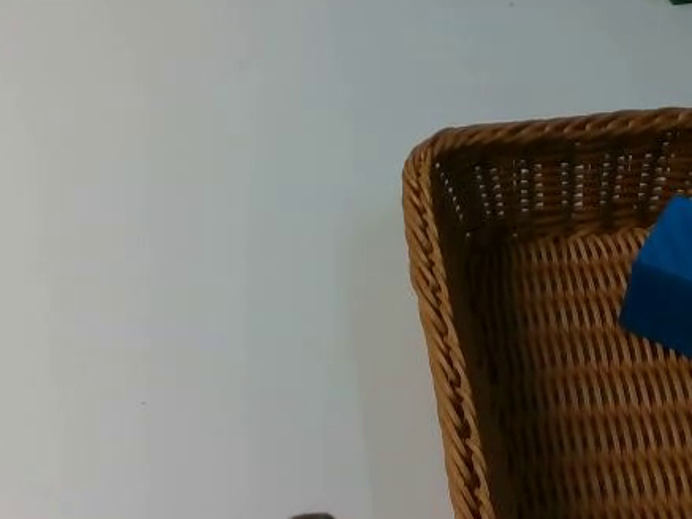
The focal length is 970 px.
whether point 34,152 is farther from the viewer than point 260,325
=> yes
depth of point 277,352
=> The depth is 49.9 cm.
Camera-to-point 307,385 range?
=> About 48.2 cm.
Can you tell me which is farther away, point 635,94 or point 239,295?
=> Point 635,94 lies farther out.
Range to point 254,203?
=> The depth is 57.8 cm.
